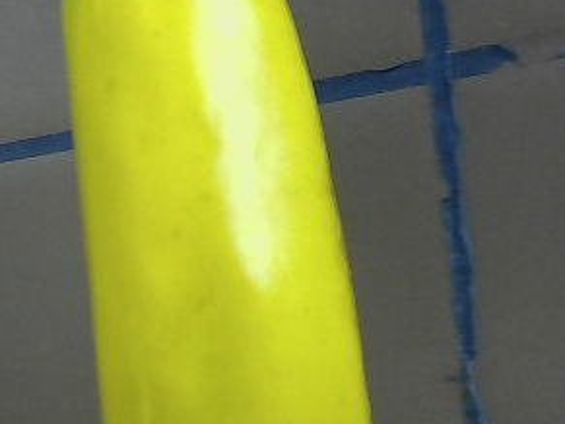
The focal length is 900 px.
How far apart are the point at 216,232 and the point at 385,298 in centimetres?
23.5

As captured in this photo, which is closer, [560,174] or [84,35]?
[84,35]

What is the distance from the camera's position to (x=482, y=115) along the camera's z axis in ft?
1.10

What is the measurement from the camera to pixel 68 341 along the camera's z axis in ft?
1.37

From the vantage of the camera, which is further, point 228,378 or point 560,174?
point 560,174

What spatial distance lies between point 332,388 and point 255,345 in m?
0.01

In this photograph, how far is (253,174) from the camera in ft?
0.39

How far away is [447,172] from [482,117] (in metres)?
0.02

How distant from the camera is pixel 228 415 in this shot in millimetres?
116

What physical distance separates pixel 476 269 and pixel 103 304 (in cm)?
22.5

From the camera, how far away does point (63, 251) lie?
1.389ft

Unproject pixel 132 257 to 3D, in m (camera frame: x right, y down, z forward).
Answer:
(-0.020, 0.006, 0.120)

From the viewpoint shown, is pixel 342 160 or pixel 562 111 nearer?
pixel 562 111

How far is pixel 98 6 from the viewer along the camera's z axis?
0.12 m

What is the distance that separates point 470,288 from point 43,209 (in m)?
0.21

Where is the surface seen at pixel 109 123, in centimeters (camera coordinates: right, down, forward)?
(-2.4, -1.2, 12.3)

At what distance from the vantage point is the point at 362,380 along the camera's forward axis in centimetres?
12.8

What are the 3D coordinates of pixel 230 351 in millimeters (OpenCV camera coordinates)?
(-7, 17, 116)

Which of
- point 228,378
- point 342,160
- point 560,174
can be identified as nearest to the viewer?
point 228,378

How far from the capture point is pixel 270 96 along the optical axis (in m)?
0.12

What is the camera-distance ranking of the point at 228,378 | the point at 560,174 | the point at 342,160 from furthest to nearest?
the point at 342,160
the point at 560,174
the point at 228,378

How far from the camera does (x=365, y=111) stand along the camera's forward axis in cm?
35.5

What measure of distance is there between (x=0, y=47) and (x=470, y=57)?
250 mm
